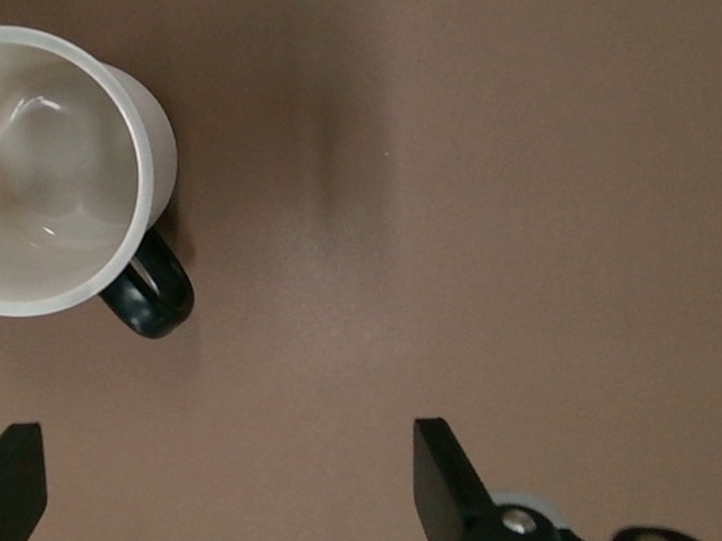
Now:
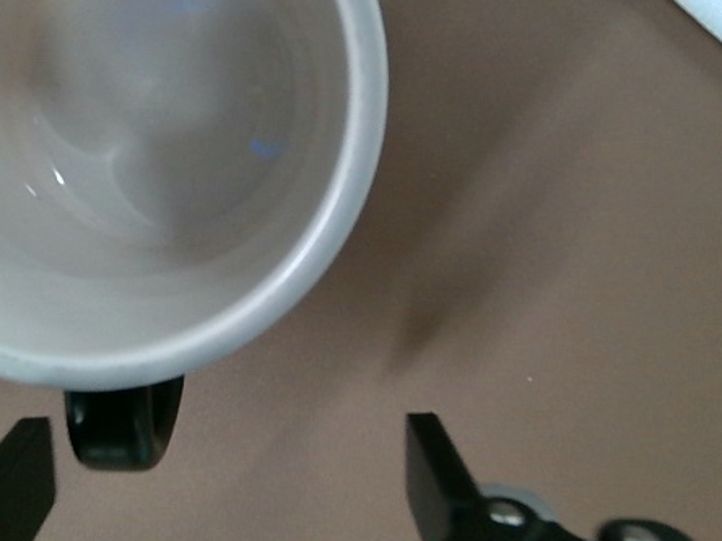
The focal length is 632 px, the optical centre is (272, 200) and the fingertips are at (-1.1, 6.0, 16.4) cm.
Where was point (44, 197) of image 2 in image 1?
[46, 245]
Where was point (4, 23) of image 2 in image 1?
out of view
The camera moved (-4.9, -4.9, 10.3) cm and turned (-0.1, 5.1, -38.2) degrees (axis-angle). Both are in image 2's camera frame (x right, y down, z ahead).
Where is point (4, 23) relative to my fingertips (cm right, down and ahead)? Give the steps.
Same point in image 1: out of view, so can't triangulate
Depth ≈ 16.1 cm
Right of the camera = (x − centre x) × depth / focal length = (4 − 272) × 16.1 / 632 = -6.8 cm
Down from the camera = (y − centre y) × depth / focal length = (23 − 200) × 16.1 / 632 = -4.5 cm
From the fingertips = (right, down, depth) − fingertips = (-6.8, -4.5, 16.1) − (-1.1, 6.0, 16.4) = (-5.7, -10.5, -0.3) cm
Between the fingers? no
